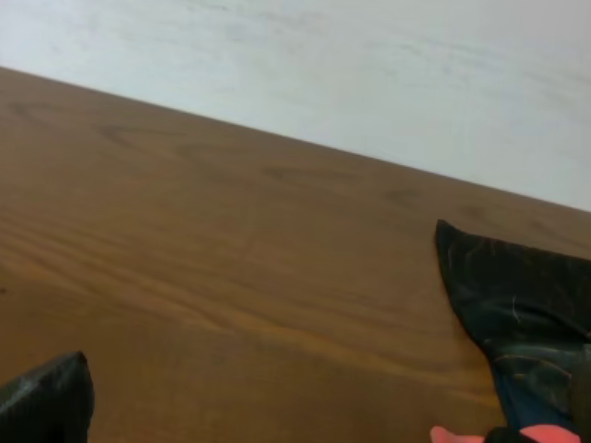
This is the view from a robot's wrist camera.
I want to know how far the point at (x=513, y=359) is from the camera. I need it in centimeters.
Answer:
Roughly 33 cm.
Depth of the point at (x=525, y=433) from the viewer, in centimeters?
Answer:
Estimated at 28 cm.
distance the point at (x=525, y=433) and the point at (x=513, y=359)
I need it in centimeters.
Answer:
roughly 6 cm
Looking at this photo, is the point at (x=223, y=407) or the point at (x=90, y=165) farther from where the picture was taken?
Answer:
That would be the point at (x=90, y=165).
How far off is the point at (x=113, y=180) from whoever took this picture, in centimeters?
Answer:
47 cm or so.
The point at (x=151, y=382) or the point at (x=393, y=105), which one's closer?
Answer:
The point at (x=151, y=382), it seems.
Can you estimate how far the point at (x=223, y=407) is from the point at (x=393, y=105), in centimeters?
Answer:
It comes to 41 cm.
Please estimate how far the point at (x=151, y=382) lies from the point at (x=113, y=180). I need it in centimeters.
Answer:
Best guess: 24 cm.
